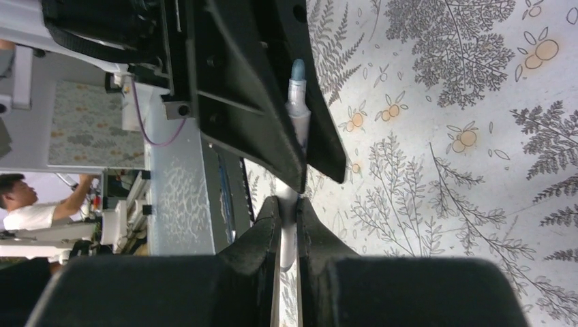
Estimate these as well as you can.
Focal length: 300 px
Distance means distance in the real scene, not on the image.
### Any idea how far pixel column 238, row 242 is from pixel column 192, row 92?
9.4 centimetres

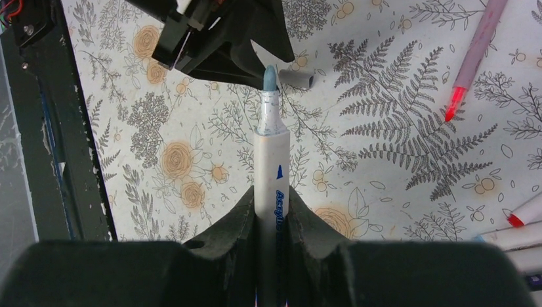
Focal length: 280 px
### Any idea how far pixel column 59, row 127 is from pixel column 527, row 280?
50.4 centimetres

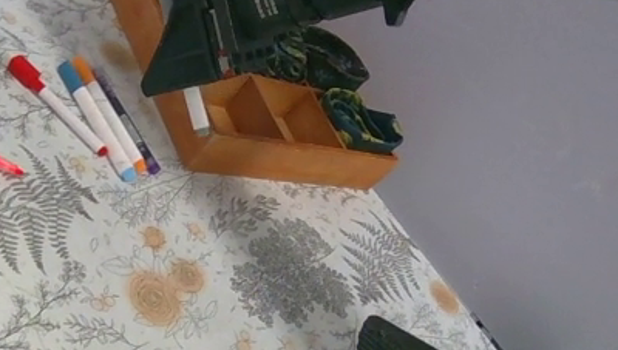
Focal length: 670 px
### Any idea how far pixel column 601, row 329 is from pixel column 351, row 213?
29.4 centimetres

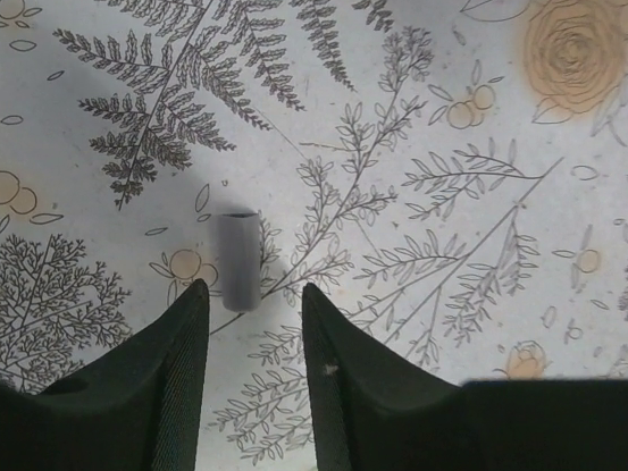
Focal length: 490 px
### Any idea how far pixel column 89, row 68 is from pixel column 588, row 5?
16.9 centimetres

